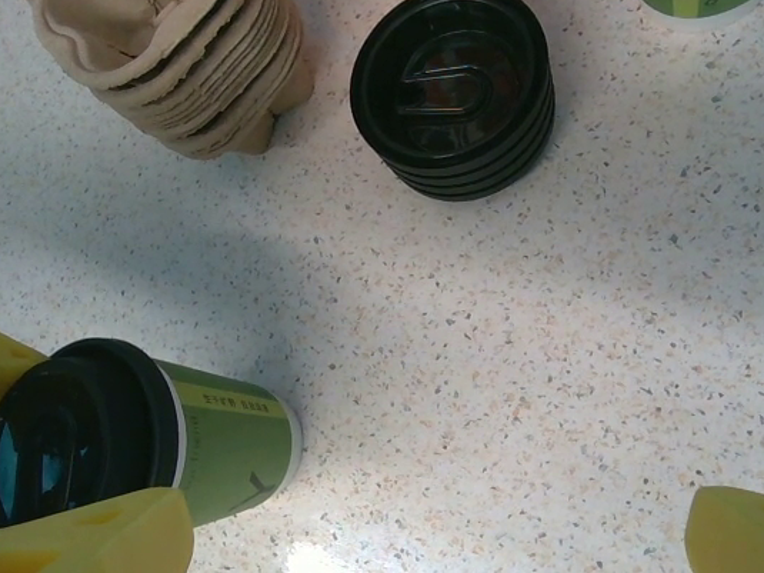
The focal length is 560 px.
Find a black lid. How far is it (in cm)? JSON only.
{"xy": [450, 79], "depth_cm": 26.1}
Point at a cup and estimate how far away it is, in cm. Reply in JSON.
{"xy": [104, 422], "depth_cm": 19.1}
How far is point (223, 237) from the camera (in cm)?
35.1
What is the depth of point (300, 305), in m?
0.318
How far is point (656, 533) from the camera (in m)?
0.229
